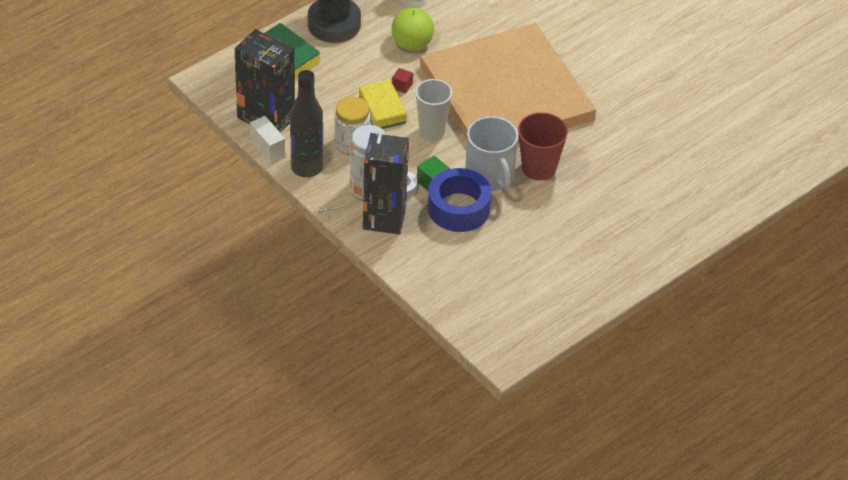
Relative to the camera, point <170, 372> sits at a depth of 490 centimetres.
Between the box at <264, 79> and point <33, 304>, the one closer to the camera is the box at <264, 79>.
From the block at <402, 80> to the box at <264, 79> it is 30 centimetres.
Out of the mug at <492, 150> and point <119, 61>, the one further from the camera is point <119, 61>.
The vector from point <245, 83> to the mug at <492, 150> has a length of 47 centimetres.
